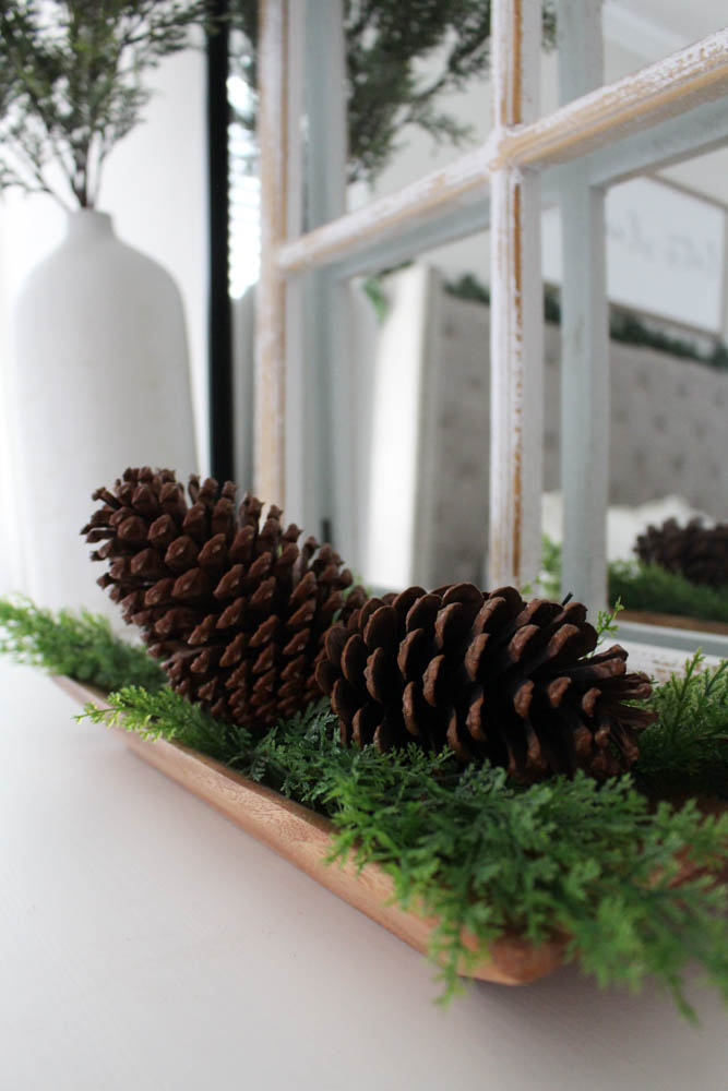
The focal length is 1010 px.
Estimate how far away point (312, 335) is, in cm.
104.3
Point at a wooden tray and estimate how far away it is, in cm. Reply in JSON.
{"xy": [315, 847], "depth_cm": 49.0}
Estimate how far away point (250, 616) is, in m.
0.622
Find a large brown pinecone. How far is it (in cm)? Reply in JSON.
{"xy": [484, 682], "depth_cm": 50.8}
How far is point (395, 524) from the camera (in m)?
1.100
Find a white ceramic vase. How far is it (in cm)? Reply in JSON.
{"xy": [93, 396], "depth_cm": 92.6}
